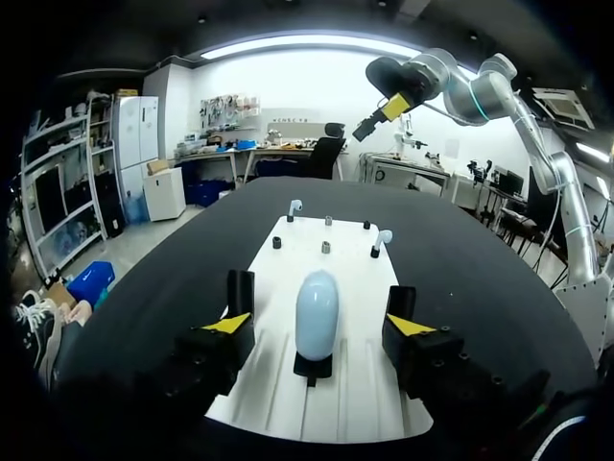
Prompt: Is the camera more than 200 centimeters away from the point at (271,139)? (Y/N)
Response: Y

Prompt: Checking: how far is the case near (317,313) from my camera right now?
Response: Maybe 9.9 centimeters.

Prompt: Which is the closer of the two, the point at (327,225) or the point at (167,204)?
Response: the point at (327,225)

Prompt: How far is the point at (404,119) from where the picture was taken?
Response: The point at (404,119) sits about 226.2 centimeters away.

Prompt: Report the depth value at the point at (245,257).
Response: 23.8 centimeters.

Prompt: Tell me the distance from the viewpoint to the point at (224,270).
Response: I'd say 21.2 centimeters.

